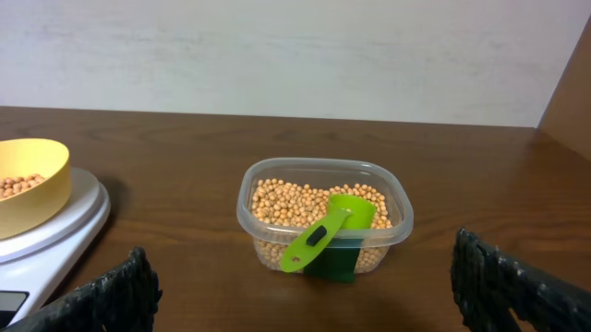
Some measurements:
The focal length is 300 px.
the yellow bowl @ [33, 156] forward offset from the jaw tips along the gripper's axis (centimetres) ... 22.1
Euclidean distance to the scoop @ [349, 215] from fingertips (centimetres) ... 18.9
fingertip plane to the scale @ [40, 253] (centimetres) ... 13.8
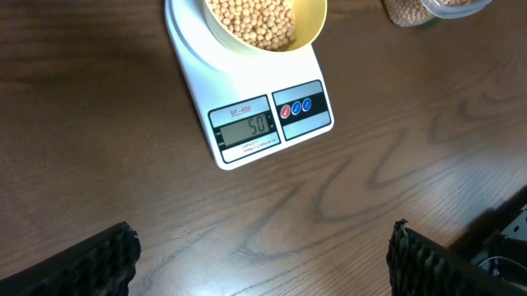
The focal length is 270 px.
the pale yellow bowl @ [310, 13] forward offset from the jaw tips along the gripper's axis (centimetres) ... 22.5
Euclidean distance to the scale @ [260, 95] from fingertips (centimetres) ... 21.1
